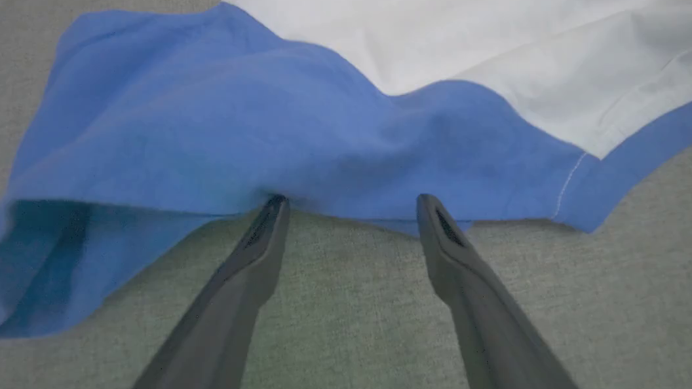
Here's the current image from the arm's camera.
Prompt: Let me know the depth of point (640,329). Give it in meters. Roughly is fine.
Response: 0.14 m.

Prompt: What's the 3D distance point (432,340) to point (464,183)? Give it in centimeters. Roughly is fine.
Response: 7 cm.

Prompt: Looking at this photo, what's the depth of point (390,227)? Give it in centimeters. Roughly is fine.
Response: 14 cm.

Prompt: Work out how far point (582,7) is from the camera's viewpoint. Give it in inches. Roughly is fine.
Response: 7 in.

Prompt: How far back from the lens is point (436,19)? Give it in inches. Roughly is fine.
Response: 6 in.

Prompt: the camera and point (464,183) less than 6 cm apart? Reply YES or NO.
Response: NO.

